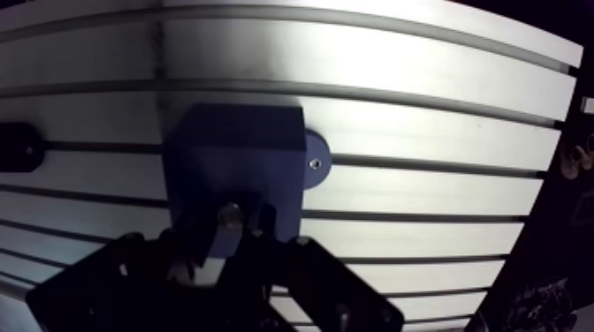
[request] please estimate depth for point (53, 191)
Use a full sentence.
[reply] Point (53, 191) has a depth from the camera of 264mm.
[request] how much further back is point (559, 194) compared to point (398, 257)
Use a full sentence.
[reply] With point (398, 257) set to zero depth, point (559, 194) sits at 1131mm.
[request] How far is point (552, 194) from where the picture was taken? Use a full sentence.
[reply] Point (552, 194) sits 1430mm from the camera.
